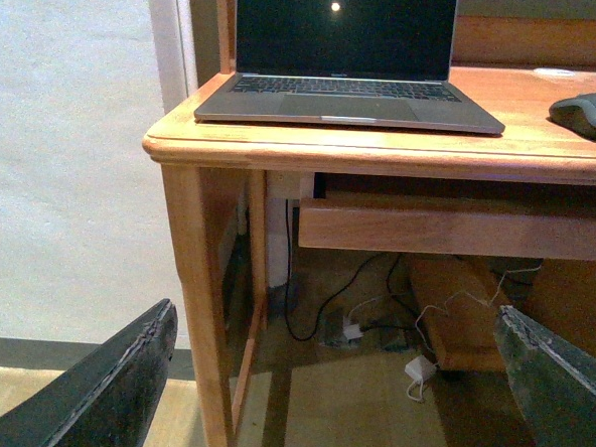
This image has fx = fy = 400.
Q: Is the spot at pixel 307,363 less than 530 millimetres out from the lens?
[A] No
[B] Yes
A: A
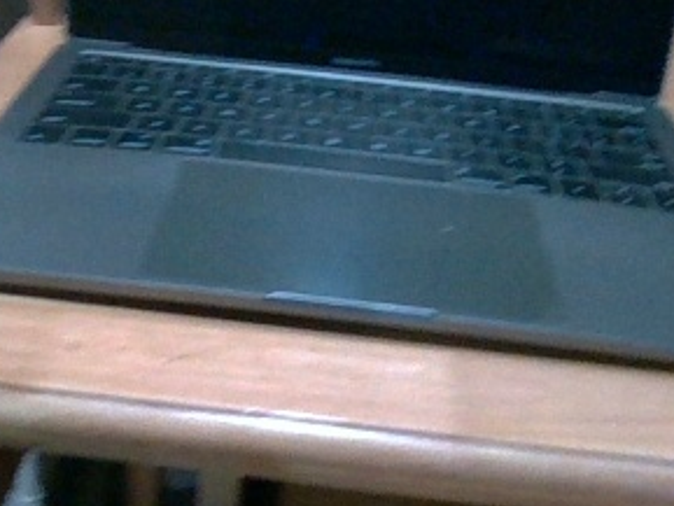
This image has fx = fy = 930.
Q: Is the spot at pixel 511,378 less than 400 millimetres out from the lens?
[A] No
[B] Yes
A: B
